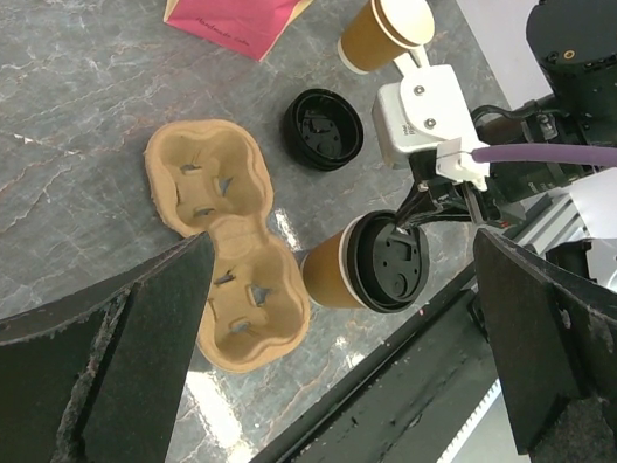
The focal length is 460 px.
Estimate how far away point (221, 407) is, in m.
0.38
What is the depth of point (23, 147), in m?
0.35
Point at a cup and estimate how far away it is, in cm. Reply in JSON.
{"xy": [393, 25], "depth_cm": 52.1}
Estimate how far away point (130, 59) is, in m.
0.43
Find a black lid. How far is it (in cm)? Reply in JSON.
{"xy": [388, 258], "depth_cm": 38.8}
